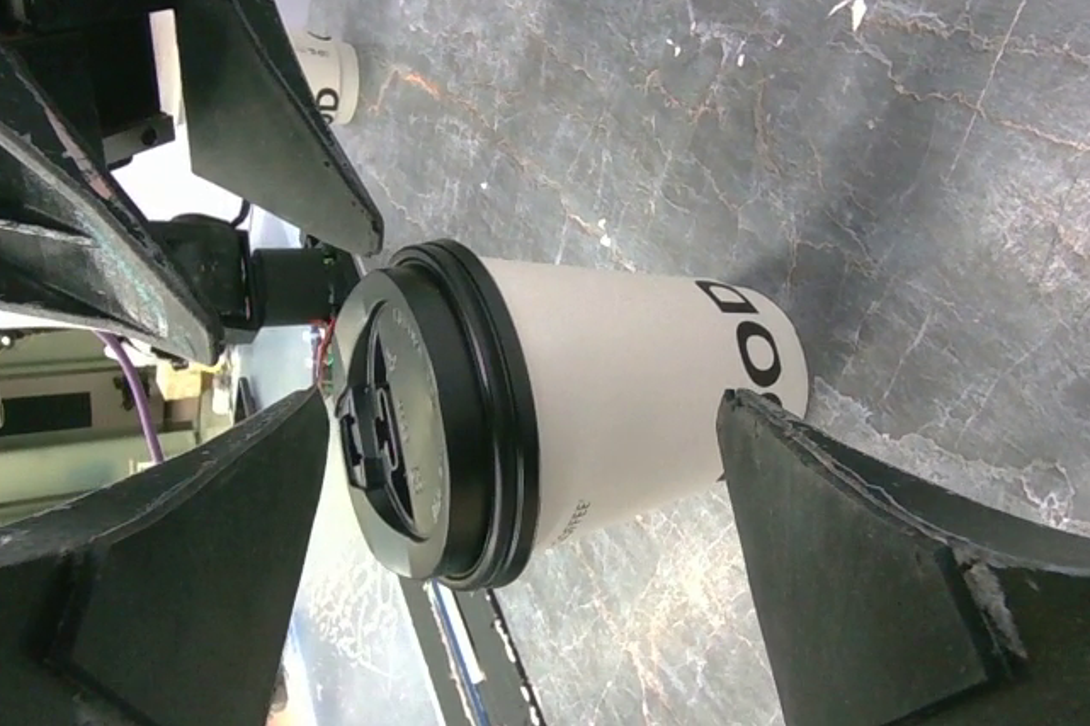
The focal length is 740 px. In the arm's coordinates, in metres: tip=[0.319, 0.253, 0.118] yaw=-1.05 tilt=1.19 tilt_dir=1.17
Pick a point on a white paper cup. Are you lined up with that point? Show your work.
White paper cup: at (534, 378)
Going straight down, the gripper lands at: (849, 368)
Gap right in the picture ≈ -0.009 m
Gap up in the picture ≈ 0.004 m
Picture right, in the arm's axes = (cos(yaw), sin(yaw)) = (cos(-1.05), sin(-1.05)) = (0.498, -0.867)
Picture up, in the arm's axes = (-sin(yaw), cos(yaw)) = (0.867, 0.498)
Move = gap right · picture right + gap up · picture up = -0.009 · (0.498, -0.867) + 0.004 · (0.867, 0.498) = (-0.001, 0.010) m
New position = tip + move = (0.319, 0.253) + (-0.001, 0.010) = (0.318, 0.263) m
Length of the move = √((-0.001)² + 0.010²) = 0.010 m
Lined up (within 0.02 m)? 0.010 < 0.02, so yes
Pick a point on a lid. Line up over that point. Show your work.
Lid: at (429, 369)
Going straight down, the gripper lands at: (849, 368)
Gap right in the picture ≈ -0.021 m
Gap up in the picture ≈ 0.006 m
Picture right, in the arm's axes = (cos(yaw), sin(yaw)) = (cos(-1.05), sin(-1.05)) = (0.498, -0.867)
Picture up, in the arm's axes = (-sin(yaw), cos(yaw)) = (0.867, 0.498)
Move = gap right · picture right + gap up · picture up = -0.021 · (0.498, -0.867) + 0.006 · (0.867, 0.498) = (-0.005, 0.021) m
New position = tip + move = (0.319, 0.253) + (-0.005, 0.021) = (0.314, 0.274) m
Length of the move = √((-0.005)² + 0.021²) = 0.022 m
Lined up before moving (within 0.02 m)? 0.022 ≥ 0.02, so no
